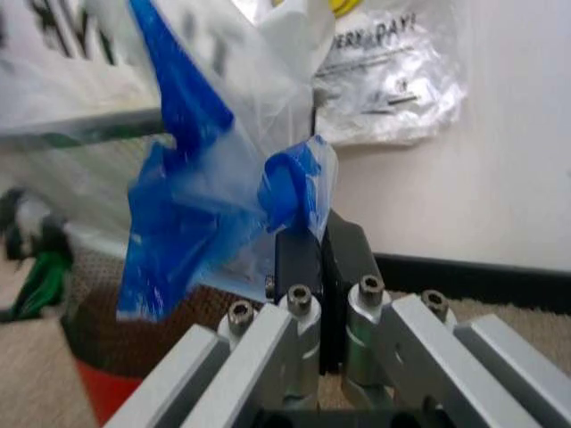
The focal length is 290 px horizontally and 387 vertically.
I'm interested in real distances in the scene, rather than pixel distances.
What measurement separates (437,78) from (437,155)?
8.2 cm

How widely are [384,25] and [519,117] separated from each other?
7.72 inches

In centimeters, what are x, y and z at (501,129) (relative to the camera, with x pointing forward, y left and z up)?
(38.1, -29.1, 8.7)

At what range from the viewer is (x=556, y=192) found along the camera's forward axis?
37.5 centimetres

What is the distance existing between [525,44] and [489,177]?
12.8 centimetres

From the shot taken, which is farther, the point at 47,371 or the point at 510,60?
the point at 47,371

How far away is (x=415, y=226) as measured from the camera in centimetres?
45.5

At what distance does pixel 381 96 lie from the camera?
407mm

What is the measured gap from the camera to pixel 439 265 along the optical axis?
1.486ft

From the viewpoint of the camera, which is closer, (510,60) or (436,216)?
(510,60)

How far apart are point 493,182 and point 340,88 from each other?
0.234m

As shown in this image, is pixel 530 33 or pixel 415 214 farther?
pixel 415 214

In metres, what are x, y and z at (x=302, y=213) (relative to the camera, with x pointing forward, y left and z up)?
(0.123, -0.008, 0.001)

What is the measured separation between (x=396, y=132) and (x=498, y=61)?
0.135 metres

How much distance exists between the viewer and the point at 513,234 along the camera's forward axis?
1.332 ft

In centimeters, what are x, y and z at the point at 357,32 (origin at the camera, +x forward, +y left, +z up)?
(40.3, -10.4, 19.3)

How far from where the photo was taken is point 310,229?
0.122m

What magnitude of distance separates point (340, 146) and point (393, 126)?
0.081 meters

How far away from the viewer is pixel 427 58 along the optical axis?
1.259 feet

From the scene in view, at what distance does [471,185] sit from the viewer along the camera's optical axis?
411 mm

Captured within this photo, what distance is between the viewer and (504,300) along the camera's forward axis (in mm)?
426
